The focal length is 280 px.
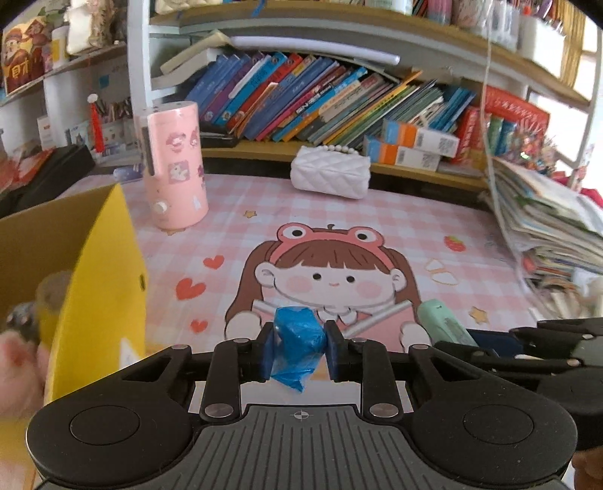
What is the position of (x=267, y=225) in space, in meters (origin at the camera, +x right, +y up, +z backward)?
(-0.049, 0.047, -0.374)

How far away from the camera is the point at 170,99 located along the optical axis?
487mm

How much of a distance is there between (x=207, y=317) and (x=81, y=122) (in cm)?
83.3

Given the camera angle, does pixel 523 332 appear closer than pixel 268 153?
Yes

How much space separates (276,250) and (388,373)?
10.57 inches

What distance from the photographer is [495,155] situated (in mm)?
525

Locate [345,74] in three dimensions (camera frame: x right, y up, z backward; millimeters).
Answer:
(78, 340, -433)

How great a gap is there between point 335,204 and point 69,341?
15.49 inches

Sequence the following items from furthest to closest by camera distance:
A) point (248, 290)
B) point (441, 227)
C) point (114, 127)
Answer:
point (114, 127)
point (441, 227)
point (248, 290)

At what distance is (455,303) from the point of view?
28.3cm

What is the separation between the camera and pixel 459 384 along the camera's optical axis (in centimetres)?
6.5

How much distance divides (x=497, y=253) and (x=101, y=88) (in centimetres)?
114.9

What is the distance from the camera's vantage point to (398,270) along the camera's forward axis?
32.0 cm

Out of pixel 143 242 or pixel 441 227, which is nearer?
pixel 143 242

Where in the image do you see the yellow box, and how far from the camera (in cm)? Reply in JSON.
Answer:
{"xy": [101, 286], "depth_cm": 15.0}

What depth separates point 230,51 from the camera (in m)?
0.44

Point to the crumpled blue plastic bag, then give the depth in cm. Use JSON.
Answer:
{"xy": [297, 345], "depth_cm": 12.5}

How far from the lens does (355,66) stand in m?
0.43

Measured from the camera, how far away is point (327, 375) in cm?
21.4
